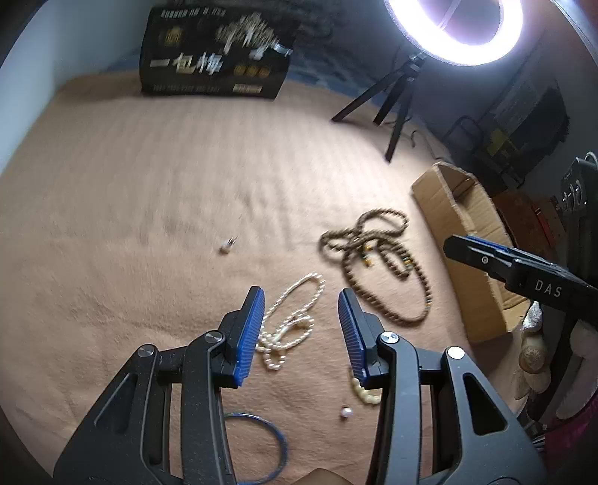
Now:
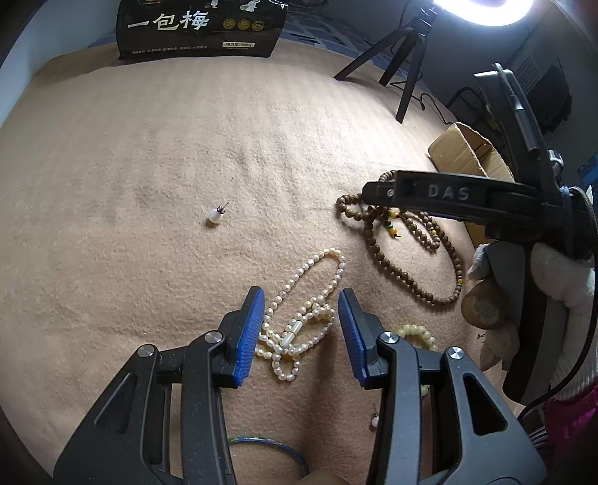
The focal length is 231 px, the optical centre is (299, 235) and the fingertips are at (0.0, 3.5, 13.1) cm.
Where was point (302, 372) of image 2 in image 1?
[286, 365]
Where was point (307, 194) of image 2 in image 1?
[297, 230]
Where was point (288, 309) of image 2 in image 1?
[278, 317]
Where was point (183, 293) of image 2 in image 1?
[201, 300]
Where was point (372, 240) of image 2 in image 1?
[348, 268]
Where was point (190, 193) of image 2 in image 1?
[207, 227]
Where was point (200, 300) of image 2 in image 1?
[214, 306]
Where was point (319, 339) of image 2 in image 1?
[300, 340]
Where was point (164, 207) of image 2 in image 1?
[187, 236]
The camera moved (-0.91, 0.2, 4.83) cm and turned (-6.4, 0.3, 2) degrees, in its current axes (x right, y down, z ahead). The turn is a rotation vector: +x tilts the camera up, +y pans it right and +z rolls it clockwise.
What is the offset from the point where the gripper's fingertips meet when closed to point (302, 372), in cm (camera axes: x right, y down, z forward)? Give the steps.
Match in image 1: (286, 365)
Lens distortion: large, but it has little effect on this depth
Corrected for the turn = (286, 365) rotated by (6.4, -0.3, -2) degrees = (289, 333)
Disparity in y = 333 - 372 = -39 px
Pixels from centre = 333 - 235 = 98 px
Depth = (focal length · move down - pixels from centre · move ahead) / disparity = (231 · 0.2 - 98 · 4.83) / (-39) = (46.2 - 473.34) / (-39) = -427.14 / (-39) = 11.0 cm
Right of the camera ≈ 0.2 cm
Down from the camera ≈ 7.5 cm
Offset = (right, down, depth) - fingertips = (0.2, 7.5, 11.0) - (0.0, 3.5, 13.1) = (0.2, 4.0, -2.1) cm
Would closing now pinch that exact spot? no
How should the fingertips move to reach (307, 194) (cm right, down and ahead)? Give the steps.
Match in image 1: (297, 230)
Lens distortion: small
Corrected for the turn = (297, 230) rotated by (6.4, -0.3, -2) degrees = (295, 204)
Disparity in x = 295 - 307 = -12 px
Pixels from centre = 295 - 299 = -4 px
Depth = (focal length · move right - pixels from centre · move ahead) / disparity = (231 · (-0.91) - (-4) · 4.83) / (-12) = (-210.21 - (-19.32)) / (-12) = -190.89 / (-12) = 15.9 cm
Right of the camera = (x - centre x) · depth / focal length = (307 - 299) · 15.9 / 231 = 0.6 cm
Down from the camera = (y - centre y) · depth / focal length = (194 - 235) · 15.9 / 231 = -2.8 cm
Offset = (right, down, depth) - fingertips = (0.6, -2.8, 15.9) - (0.0, 3.5, 13.1) = (0.6, -6.3, 2.8) cm
Would closing now pinch that exact spot? no
